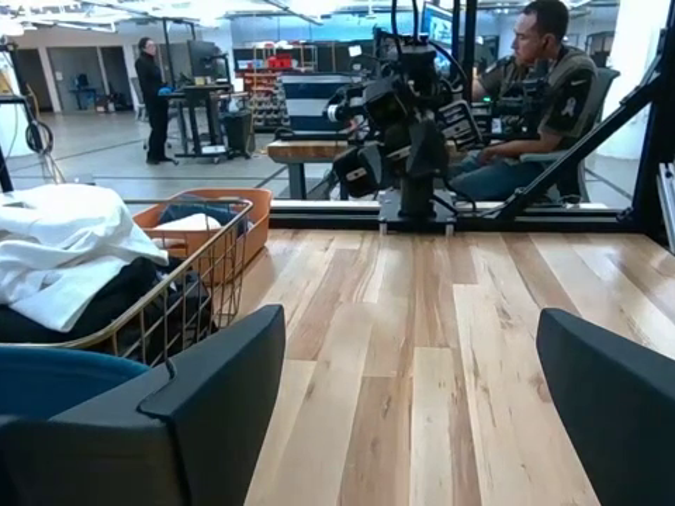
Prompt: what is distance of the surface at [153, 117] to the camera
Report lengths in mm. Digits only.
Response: 4588

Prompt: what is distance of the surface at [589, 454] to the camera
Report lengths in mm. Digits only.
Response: 82

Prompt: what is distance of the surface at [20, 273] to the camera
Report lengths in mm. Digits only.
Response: 298

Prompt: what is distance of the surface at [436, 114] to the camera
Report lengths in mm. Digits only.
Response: 547

